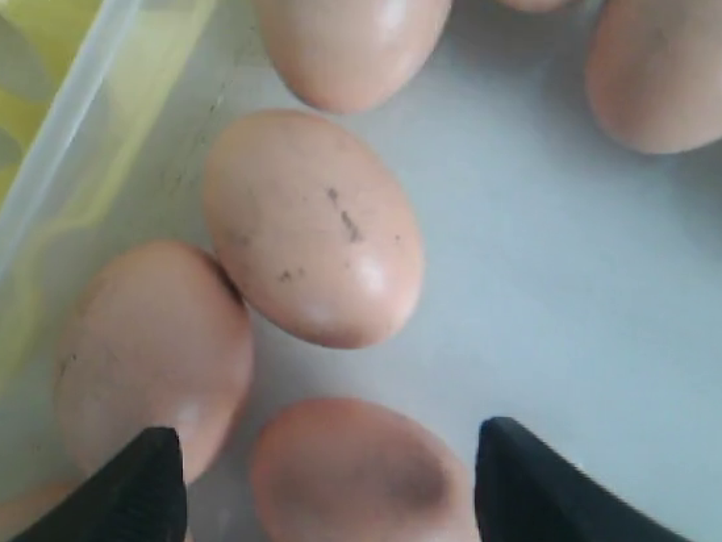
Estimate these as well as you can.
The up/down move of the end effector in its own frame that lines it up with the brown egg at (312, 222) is 4.1cm up.
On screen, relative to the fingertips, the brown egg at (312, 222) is higher.
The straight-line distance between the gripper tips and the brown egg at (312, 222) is 4.8cm.
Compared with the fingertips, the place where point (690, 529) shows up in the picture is lower.
